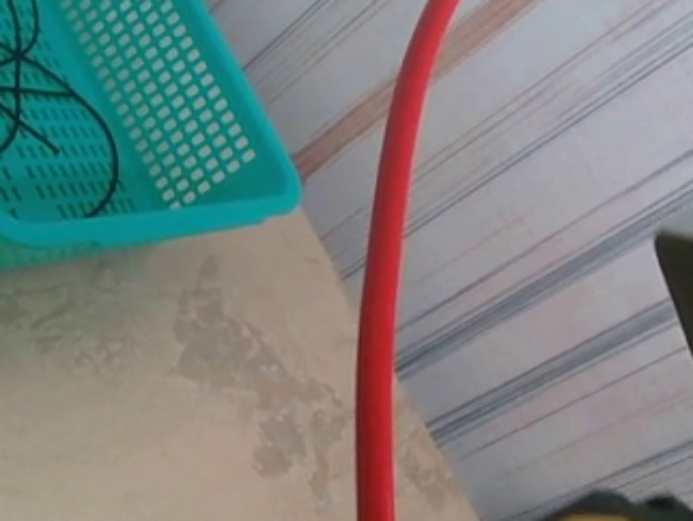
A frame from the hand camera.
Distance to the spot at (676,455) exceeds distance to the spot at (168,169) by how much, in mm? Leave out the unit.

104

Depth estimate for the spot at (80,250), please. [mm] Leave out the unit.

445

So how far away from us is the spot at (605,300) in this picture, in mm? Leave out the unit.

728

